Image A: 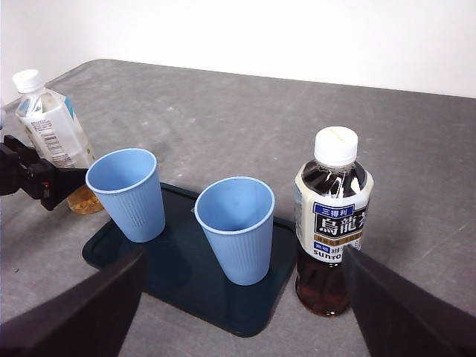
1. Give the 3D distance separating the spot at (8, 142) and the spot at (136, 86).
46 centimeters
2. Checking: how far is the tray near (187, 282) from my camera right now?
40 centimeters
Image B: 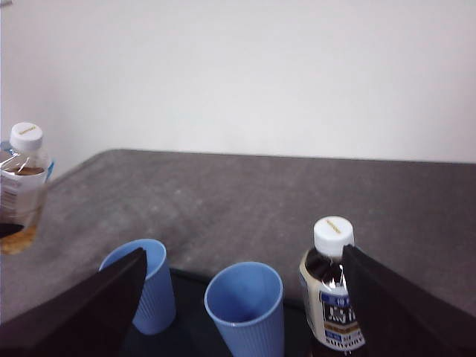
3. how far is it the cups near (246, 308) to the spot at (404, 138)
50 centimeters
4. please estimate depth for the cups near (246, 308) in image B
40 centimeters
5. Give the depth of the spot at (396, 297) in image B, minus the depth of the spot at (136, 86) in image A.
-75 centimeters
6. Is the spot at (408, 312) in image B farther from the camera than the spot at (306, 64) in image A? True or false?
false
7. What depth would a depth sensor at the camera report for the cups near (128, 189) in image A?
38 centimeters
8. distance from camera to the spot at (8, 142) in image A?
41 centimeters
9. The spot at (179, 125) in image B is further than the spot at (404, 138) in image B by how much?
22 centimeters
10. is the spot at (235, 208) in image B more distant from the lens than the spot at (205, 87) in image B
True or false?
false
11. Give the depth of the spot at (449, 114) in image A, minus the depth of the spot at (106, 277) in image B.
51 centimeters
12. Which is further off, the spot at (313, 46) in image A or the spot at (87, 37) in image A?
the spot at (87, 37) in image A
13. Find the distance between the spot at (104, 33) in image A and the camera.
93 centimeters
